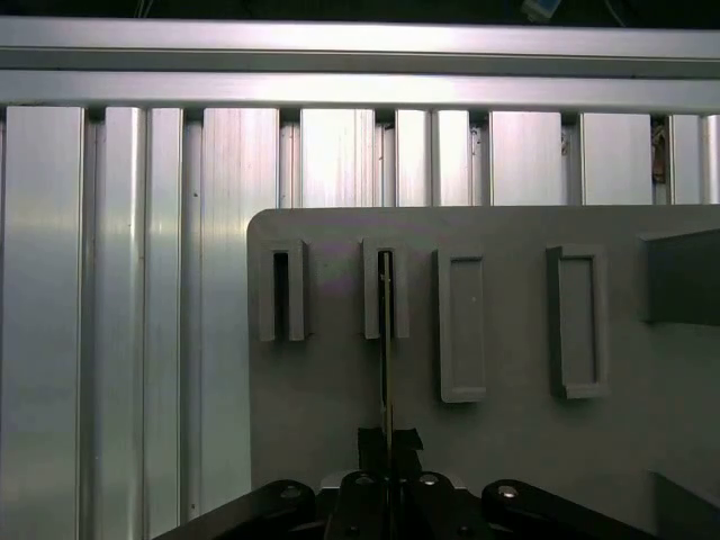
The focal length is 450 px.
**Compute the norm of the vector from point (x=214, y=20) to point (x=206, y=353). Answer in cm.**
about 14 cm

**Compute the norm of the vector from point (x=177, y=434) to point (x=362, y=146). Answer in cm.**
about 14 cm

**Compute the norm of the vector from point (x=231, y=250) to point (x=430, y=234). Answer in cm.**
about 8 cm

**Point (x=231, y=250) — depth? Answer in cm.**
about 18 cm

